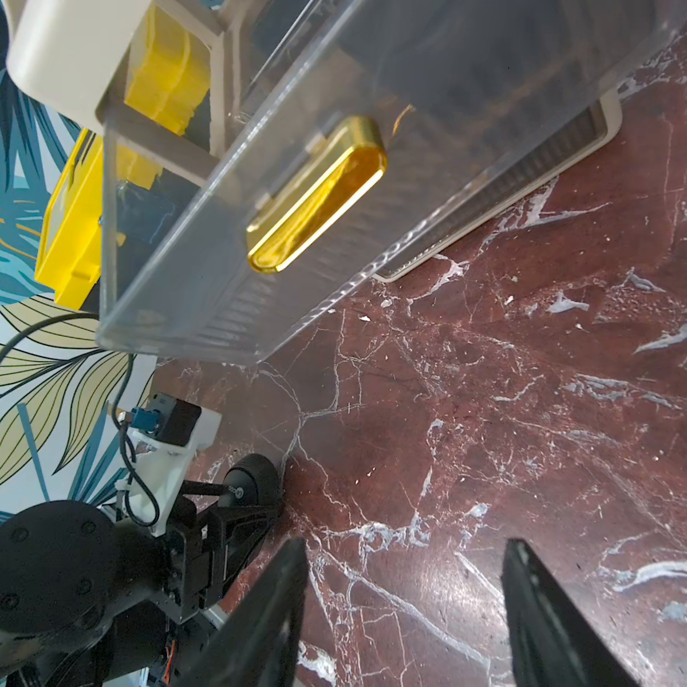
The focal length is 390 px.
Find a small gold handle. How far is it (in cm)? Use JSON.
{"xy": [343, 170], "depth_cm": 9.2}
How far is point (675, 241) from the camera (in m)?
0.226
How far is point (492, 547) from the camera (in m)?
0.254
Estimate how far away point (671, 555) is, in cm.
19.9
